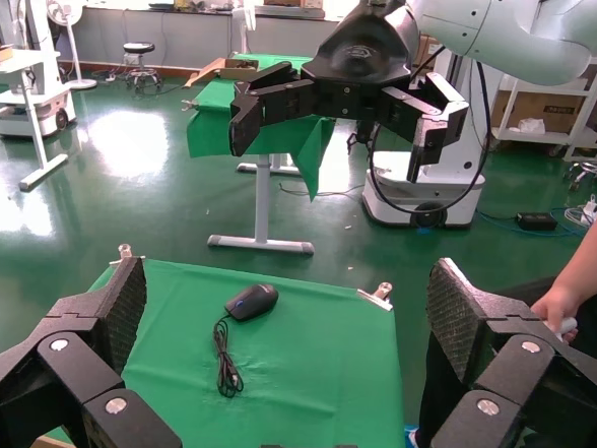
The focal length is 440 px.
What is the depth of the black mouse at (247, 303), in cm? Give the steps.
Actual span ≈ 9.6 cm
Edge pixels: (230, 313), (275, 290)
Apparent span = √((275 - 230)² + (313 - 290)²) = 51 px
Distance = focal length × actual span / apparent span = 440 × 9.6 / 51 = 82.8 cm
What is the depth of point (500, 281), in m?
2.10
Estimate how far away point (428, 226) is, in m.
2.47
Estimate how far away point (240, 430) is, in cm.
62.2
